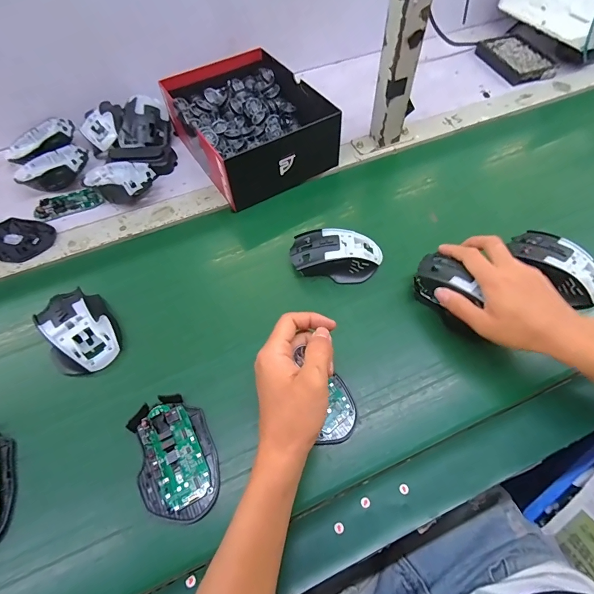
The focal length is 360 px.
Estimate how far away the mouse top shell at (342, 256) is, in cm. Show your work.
Edge pixels: (292, 243), (381, 264)
Actual size ≈ 11.6 cm
Size in the image = √((381 - 292)² + (264 - 243)²) = 91 px
Distance = focal length × actual size / size in the image = 360 × 11.6 / 91 = 45.9 cm
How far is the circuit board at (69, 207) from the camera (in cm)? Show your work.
Edge pixels: (33, 214), (101, 195)
Actual size ≈ 10.7 cm
Size in the image = √((101 - 33)² + (214 - 195)²) = 71 px
Distance = focal length × actual size / size in the image = 360 × 10.7 / 71 = 54.3 cm
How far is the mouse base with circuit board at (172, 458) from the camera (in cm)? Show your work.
Edge pixels: (162, 395), (188, 524)
Actual size ≈ 12.7 cm
Size in the image = √((188 - 162)² + (524 - 395)²) = 132 px
Distance = focal length × actual size / size in the image = 360 × 12.7 / 132 = 34.6 cm
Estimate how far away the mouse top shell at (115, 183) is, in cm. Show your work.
Edge pixels: (82, 179), (155, 179)
Actual size ≈ 10.9 cm
Size in the image = 155 - 82 = 73 px
Distance = focal length × actual size / size in the image = 360 × 10.9 / 73 = 53.8 cm
